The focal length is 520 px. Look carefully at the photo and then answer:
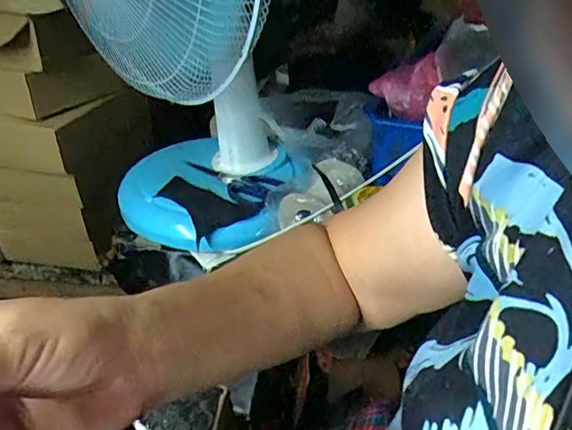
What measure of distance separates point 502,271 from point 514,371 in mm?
45

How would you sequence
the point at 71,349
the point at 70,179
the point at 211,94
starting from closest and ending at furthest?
the point at 71,349
the point at 211,94
the point at 70,179

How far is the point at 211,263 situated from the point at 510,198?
50.6cm

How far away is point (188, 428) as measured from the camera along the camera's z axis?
36.5cm

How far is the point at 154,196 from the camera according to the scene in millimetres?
733

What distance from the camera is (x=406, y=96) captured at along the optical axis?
68.9 centimetres

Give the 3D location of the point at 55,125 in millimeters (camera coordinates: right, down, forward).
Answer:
(-365, -142, 823)

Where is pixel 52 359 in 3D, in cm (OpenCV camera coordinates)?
(-9.4, 5.8, 21.0)

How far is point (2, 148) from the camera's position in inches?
33.30

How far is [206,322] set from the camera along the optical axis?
0.281m

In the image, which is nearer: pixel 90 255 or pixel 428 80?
pixel 428 80

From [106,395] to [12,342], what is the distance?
0.161ft

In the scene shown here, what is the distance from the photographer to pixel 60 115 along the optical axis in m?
0.815

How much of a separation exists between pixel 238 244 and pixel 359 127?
249 millimetres

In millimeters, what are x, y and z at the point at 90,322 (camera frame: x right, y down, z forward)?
(-87, 47, 230)

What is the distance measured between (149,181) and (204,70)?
0.272 metres

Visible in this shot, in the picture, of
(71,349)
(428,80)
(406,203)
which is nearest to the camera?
(71,349)

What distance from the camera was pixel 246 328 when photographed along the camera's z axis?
30.3 cm

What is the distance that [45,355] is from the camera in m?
0.209

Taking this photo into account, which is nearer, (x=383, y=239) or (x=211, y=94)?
(x=383, y=239)

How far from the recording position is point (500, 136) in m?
0.242

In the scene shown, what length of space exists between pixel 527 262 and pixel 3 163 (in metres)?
0.875

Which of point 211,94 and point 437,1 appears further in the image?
point 437,1
